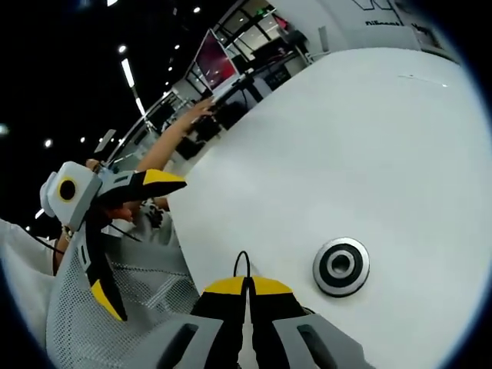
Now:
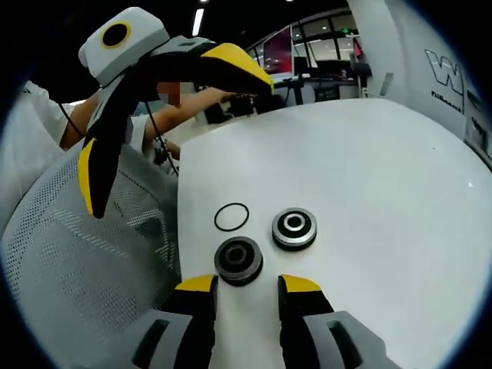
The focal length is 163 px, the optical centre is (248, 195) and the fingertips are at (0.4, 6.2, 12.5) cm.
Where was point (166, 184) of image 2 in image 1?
[169, 255]
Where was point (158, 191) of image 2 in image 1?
[164, 264]
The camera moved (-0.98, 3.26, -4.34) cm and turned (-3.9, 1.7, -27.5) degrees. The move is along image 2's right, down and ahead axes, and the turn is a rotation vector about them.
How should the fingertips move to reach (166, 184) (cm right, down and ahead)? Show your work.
Same point in image 1: (169, 255)
Lens distortion: too large to triangulate
Estimated depth ≈ 27.7 cm
Right of the camera ≈ -15.3 cm
Down from the camera ≈ -2.0 cm
From the fingertips = (right, down, depth) - fingertips = (-15.3, -2.0, 27.7) - (0.4, 6.2, 12.5) = (-15.7, -8.2, 15.2) cm
Between the fingers? no
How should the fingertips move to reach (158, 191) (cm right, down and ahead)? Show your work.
Same point in image 1: (164, 264)
Lens distortion: too large to triangulate
Estimated depth ≈ 24.8 cm
Right of the camera ≈ -15.2 cm
Down from the camera ≈ -0.7 cm
From the fingertips = (right, down, depth) - fingertips = (-15.2, -0.7, 24.8) - (0.4, 6.2, 12.5) = (-15.6, -6.9, 12.3) cm
Between the fingers? no
